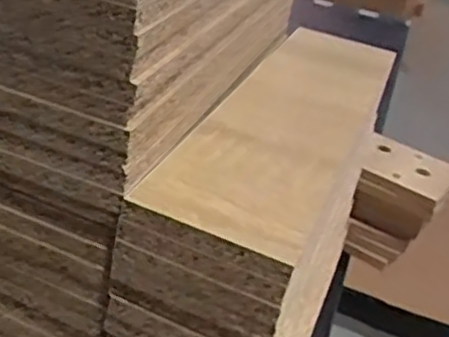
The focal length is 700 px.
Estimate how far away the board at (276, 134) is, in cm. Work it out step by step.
Endpoints: (205, 232), (390, 51)
Real size ≈ 17.6 cm
Size in the image = √((390 − 205)² + (232 − 51)²) = 259 px
Depth = focal length × real size ÷ size in the image = 700 × 17.6 ÷ 259 = 47.6 cm
